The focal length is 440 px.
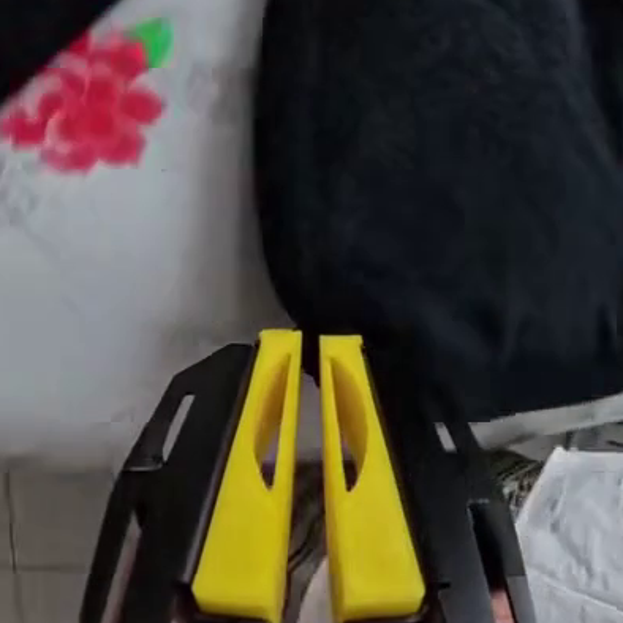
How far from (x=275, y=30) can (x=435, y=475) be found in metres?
0.200

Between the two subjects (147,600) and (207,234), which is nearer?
(147,600)

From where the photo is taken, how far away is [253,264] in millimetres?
188

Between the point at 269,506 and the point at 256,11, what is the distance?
0.711ft

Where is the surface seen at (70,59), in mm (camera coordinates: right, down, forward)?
(-97, -102, 147)

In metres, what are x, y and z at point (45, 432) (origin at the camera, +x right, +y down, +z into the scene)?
(-0.102, 0.045, 0.148)

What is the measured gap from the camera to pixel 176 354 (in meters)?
0.171

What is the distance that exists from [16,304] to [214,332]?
0.256 ft

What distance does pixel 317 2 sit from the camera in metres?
0.191

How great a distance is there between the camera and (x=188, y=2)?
0.172 metres

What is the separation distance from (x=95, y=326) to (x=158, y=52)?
118mm

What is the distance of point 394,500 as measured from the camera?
0.244ft

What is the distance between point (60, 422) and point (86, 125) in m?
0.115

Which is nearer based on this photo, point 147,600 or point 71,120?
point 147,600

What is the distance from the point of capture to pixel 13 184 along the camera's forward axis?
13.6 cm

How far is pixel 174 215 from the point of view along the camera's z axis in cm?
17.0

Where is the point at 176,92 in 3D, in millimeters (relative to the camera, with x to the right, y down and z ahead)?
(-57, -94, 172)

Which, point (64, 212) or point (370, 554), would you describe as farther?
point (64, 212)

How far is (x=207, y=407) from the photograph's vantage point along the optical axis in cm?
9.3

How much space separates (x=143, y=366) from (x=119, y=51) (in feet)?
0.429

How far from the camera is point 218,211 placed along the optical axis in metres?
0.181
